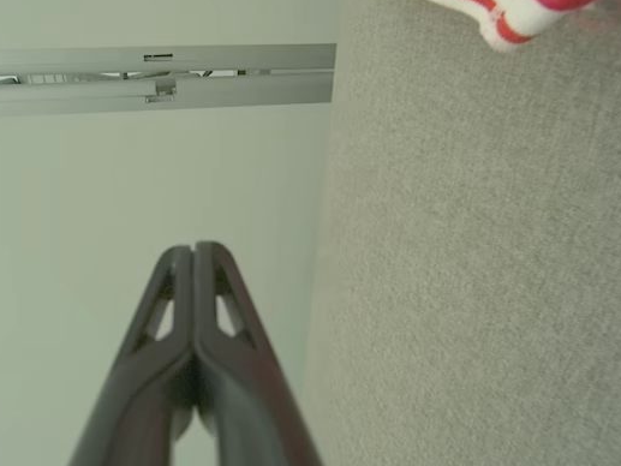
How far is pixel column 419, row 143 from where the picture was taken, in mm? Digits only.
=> 292
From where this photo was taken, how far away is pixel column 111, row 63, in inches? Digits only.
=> 26.3
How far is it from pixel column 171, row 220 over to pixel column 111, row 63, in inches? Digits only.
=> 8.8
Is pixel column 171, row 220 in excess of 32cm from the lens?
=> yes
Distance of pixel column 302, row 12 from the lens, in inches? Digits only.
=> 28.0
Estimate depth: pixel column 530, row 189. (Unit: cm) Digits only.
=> 22.1
